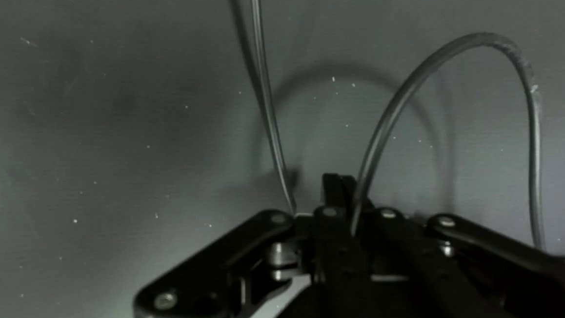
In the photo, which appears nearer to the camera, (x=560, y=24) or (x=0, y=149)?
(x=0, y=149)

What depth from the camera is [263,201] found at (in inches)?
8.17

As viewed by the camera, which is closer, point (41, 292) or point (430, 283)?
point (430, 283)

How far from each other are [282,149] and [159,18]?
97 mm

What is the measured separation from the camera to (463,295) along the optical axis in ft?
0.263

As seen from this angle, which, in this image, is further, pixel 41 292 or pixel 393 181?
pixel 393 181

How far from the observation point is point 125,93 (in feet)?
0.616

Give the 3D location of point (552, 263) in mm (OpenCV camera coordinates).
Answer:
(76, 29, 103)

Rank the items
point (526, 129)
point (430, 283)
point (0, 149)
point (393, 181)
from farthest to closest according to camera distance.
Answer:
1. point (526, 129)
2. point (393, 181)
3. point (0, 149)
4. point (430, 283)

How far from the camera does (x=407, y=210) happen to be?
0.228 m

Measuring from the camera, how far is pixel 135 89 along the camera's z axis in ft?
0.620

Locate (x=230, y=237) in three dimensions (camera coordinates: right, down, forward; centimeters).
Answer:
(-1.6, 2.4, 11.0)

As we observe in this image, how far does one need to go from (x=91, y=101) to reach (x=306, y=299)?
15.6cm

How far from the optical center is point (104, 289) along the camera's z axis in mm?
191

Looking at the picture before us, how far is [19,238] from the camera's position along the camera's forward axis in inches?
7.11

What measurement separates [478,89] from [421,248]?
0.177 meters

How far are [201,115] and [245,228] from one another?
0.099 metres

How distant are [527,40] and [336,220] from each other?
214mm

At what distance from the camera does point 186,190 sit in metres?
0.198

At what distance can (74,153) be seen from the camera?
0.604 feet

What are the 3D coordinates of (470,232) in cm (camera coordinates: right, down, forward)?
(6.0, 2.4, 11.6)

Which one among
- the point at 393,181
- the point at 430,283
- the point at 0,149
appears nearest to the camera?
the point at 430,283
